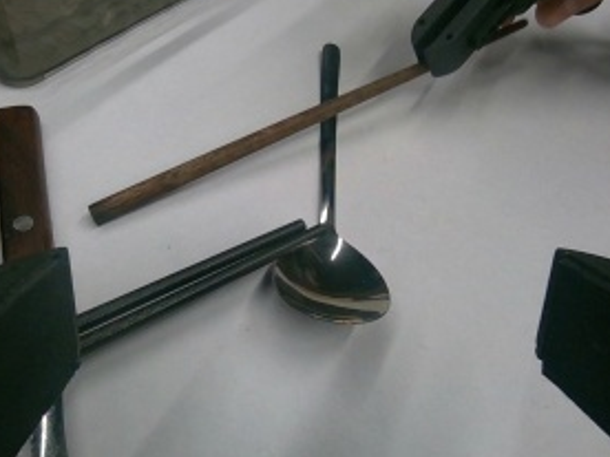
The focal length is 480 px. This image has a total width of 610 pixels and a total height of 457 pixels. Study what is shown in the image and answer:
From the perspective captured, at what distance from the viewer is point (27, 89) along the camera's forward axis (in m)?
0.197

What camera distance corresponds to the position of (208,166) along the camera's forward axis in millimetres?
184

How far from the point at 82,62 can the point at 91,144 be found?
58 mm

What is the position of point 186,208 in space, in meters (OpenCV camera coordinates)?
(-0.044, -0.007, 0.175)

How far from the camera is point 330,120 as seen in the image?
8.96 inches

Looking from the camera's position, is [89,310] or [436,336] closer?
[89,310]

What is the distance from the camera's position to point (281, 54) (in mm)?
261

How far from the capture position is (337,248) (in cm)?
17.0

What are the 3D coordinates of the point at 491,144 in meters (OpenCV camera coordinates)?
(0.092, -0.042, 0.246)

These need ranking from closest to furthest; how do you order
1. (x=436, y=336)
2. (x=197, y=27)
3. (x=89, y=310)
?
(x=89, y=310), (x=436, y=336), (x=197, y=27)

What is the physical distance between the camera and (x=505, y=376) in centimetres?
16.0

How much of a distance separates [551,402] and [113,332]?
0.137 metres

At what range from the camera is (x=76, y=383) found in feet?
0.411

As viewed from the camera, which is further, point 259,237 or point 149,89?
point 149,89

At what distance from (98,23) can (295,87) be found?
9.8 cm

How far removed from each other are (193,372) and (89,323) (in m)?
0.032

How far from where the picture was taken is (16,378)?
6.4 cm

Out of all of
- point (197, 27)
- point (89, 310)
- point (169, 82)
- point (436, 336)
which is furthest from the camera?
point (197, 27)

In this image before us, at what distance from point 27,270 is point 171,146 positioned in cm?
13.0

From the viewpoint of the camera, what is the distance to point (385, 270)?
178mm

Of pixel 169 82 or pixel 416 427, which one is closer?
pixel 416 427

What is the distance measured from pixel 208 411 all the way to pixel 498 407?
89 millimetres

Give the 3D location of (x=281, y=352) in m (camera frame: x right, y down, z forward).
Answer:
(-0.007, 0.038, 0.146)
